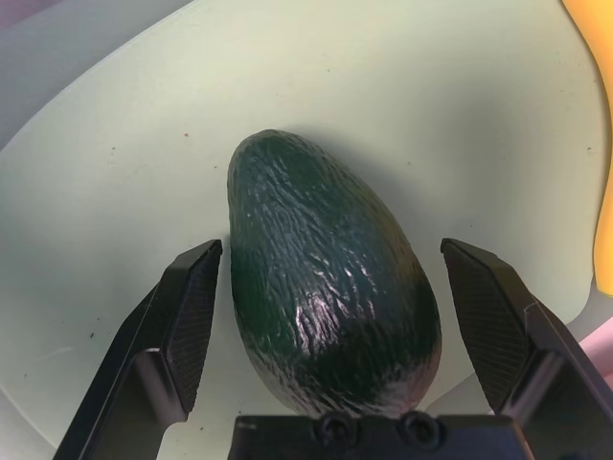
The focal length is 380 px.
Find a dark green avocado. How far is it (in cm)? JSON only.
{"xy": [335, 304], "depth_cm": 9.0}
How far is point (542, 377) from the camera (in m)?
0.076
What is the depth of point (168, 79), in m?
0.126
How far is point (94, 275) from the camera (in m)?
0.128
